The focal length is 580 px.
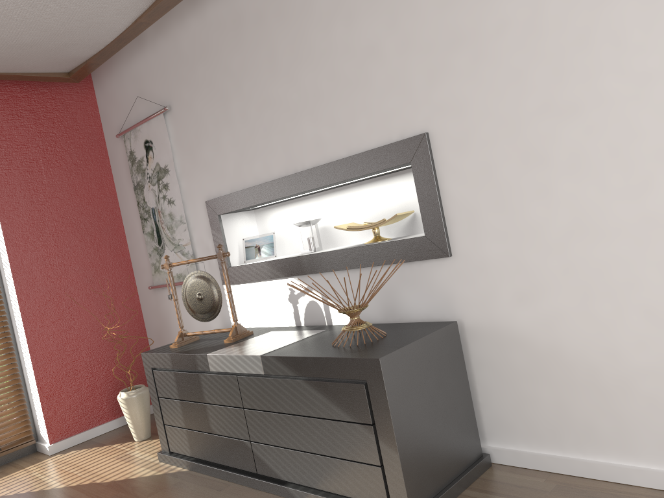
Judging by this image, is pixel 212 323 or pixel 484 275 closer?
pixel 484 275

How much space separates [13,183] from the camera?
3.71 metres

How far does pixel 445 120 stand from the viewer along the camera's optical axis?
88.8 inches

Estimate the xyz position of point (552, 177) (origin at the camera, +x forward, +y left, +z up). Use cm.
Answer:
(201, -77, 25)

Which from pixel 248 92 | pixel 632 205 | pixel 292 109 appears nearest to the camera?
pixel 632 205

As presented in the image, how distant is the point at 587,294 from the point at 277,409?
1280mm

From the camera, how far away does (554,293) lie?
2069 millimetres

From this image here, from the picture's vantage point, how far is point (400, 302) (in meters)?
2.56

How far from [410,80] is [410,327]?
101 centimetres

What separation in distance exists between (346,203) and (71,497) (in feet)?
6.69

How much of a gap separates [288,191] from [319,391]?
1121 mm

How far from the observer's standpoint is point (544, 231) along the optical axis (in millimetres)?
2058

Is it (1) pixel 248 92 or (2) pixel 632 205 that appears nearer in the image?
(2) pixel 632 205

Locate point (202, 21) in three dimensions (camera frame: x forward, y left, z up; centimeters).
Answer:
(319, 72, 126)

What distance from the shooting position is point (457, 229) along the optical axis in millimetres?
2300

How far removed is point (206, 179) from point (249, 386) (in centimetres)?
142

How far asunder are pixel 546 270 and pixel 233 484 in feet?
5.55

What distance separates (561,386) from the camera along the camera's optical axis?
2111 mm

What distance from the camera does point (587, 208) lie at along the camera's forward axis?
76.5 inches

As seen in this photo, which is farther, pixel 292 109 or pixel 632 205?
pixel 292 109

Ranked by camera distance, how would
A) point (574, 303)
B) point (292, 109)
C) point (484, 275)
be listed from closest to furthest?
1. point (574, 303)
2. point (484, 275)
3. point (292, 109)

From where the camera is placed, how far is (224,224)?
133 inches

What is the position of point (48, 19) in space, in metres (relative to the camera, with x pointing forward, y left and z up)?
(2.79, 1.38, 1.11)
